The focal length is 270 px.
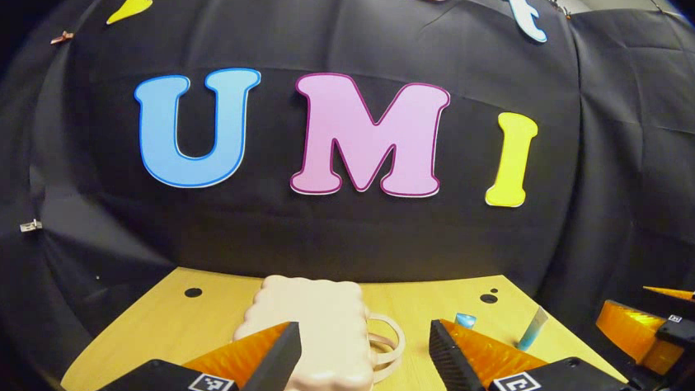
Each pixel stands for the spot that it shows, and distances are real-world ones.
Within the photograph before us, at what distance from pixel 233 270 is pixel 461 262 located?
2.276ft

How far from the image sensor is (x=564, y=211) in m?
0.676

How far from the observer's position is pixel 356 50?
1.723ft

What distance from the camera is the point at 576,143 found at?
2.009 feet

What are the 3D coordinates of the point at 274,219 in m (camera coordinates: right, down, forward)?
(-0.182, 0.067, 0.631)

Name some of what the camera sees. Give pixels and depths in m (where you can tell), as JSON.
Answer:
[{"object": "suitcase", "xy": [316, 339]}, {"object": "booth wall", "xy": [366, 232], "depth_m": 0.662}]

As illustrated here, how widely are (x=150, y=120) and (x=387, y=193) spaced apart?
0.636 metres

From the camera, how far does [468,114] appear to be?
1.913 ft

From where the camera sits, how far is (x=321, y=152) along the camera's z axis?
0.576m

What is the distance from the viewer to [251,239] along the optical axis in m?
0.655

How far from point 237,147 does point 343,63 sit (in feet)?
1.046

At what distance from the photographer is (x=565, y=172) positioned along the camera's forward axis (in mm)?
639

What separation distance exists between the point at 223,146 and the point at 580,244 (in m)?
1.130

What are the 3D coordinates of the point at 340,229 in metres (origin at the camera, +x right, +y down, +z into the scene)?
(-0.017, 0.097, 0.655)

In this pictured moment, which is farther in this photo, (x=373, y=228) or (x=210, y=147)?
(x=373, y=228)

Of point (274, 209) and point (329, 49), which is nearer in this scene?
point (329, 49)

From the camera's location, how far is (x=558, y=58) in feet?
1.775
